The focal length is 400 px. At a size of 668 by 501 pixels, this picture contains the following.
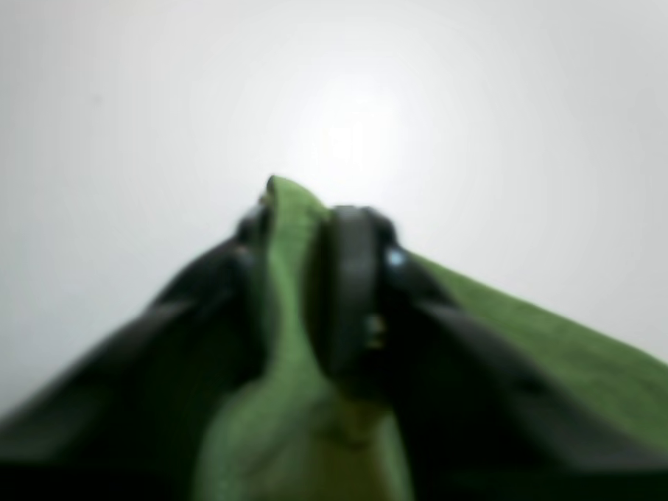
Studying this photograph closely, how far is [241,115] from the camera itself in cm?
12.2

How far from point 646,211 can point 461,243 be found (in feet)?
0.215

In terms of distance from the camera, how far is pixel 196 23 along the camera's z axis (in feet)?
0.404

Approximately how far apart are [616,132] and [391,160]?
0.257 ft

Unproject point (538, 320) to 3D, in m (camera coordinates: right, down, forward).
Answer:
(0.061, 0.021, 0.124)

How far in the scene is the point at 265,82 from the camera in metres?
0.124

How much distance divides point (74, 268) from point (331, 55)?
102mm

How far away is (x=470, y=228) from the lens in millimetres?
130

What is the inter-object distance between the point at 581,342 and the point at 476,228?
0.150ft

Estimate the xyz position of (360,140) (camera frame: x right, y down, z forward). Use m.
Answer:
(0.008, -0.035, 0.128)

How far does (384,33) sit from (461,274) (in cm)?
8.2

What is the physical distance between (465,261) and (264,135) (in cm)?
7.4

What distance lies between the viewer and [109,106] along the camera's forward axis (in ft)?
0.382

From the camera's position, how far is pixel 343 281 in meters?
0.095

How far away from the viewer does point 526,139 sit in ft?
0.446

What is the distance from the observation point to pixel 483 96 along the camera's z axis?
0.443 feet

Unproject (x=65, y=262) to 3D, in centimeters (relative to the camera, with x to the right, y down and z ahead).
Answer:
(-7.7, 0.4, 11.0)

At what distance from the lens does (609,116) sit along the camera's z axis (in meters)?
0.141
